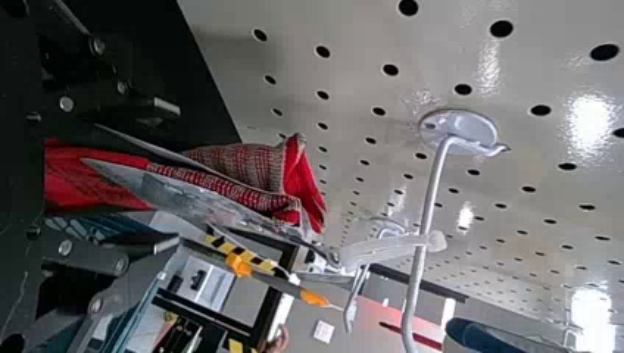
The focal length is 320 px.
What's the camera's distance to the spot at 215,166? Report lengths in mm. Approx. 115mm
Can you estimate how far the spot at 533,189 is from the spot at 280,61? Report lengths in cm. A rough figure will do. Approx. 15cm
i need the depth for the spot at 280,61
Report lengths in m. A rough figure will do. Approx. 0.15m
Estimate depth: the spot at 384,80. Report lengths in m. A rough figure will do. Approx. 0.14m
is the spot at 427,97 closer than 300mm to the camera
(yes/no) Yes
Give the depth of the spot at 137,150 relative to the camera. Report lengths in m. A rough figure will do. Approx. 0.11m
